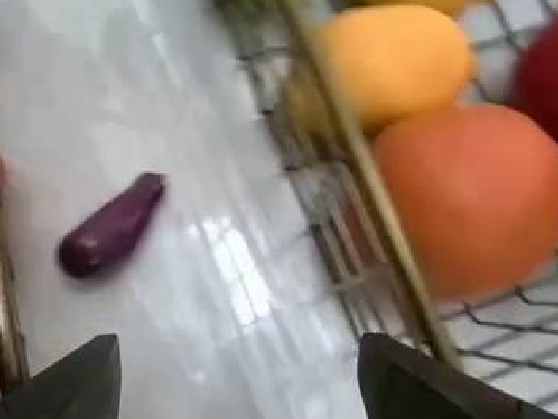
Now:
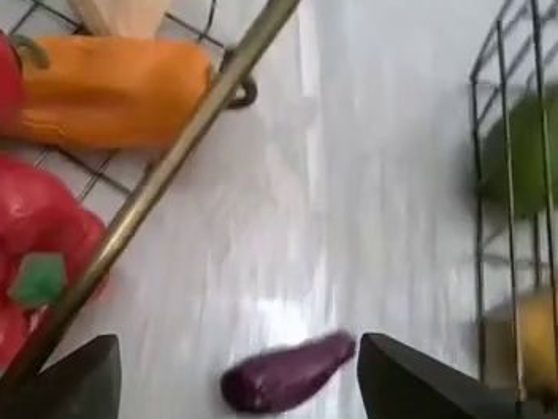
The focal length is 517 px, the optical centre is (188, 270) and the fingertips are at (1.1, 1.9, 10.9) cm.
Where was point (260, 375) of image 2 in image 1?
[90, 236]
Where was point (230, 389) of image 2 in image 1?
[72, 262]
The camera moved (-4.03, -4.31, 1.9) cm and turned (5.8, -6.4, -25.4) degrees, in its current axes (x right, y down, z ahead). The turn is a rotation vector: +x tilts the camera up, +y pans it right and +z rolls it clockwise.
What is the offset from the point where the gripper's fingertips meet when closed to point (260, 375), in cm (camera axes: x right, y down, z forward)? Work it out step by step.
Match in image 1: (90, 236)
Lens distortion: small
Without the rotation = (90, 236) rotated by (-5.8, 6.4, 25.4) degrees = (160, 261)
Shift in y = 261 − 375 = -114 px
Pixels from centre = 261 − 270 = -9 px
Depth = (focal length × move down − pixels from centre × move ahead) ÷ shift = (517 × (-4.31) − (-9) × 1.9) ÷ (-114) = (-2228.27 − (-17.1)) ÷ (-114) = -2211.17 ÷ (-114) = 19.4 cm
Right of the camera = (x − centre x) × depth ÷ focal length = (260 − 188) × 19.4 ÷ 517 = 2.7 cm
Down from the camera = (y − centre y) × depth ÷ focal length = (375 − 270) × 19.4 ÷ 517 = 3.9 cm
From the fingertips = (right, down, depth) − fingertips = (2.7, 3.9, 19.4) − (1.1, 1.9, 10.9) = (1.6, 2.0, 8.5) cm
Would the fingertips close on that exact spot? no
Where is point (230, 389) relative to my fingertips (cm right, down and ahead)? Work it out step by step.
Match in image 1: (72, 262)
Lens distortion: small
Without the rotation = (72, 262) rotated by (-5.8, 6.4, 25.4) degrees = (133, 277)
Shift in y = 277 − 389 = -112 px
Pixels from centre = 277 − 270 = 7 px
Depth = (focal length × move down − pixels from centre × move ahead) ÷ shift = (517 × (-4.31) − 7 × 1.9) ÷ (-112) = (-2228.27 − 13.3) ÷ (-112) = -2241.57 ÷ (-112) = 20.0 cm
Right of the camera = (x − centre x) × depth ÷ focal length = (230 − 188) × 20.0 ÷ 517 = 1.6 cm
Down from the camera = (y − centre y) × depth ÷ focal length = (389 − 270) × 20.0 ÷ 517 = 4.6 cm
From the fingertips = (right, down, depth) − fingertips = (1.6, 4.6, 20.0) − (1.1, 1.9, 10.9) = (0.5, 2.7, 9.1) cm
Would the fingertips close on that exact spot? no
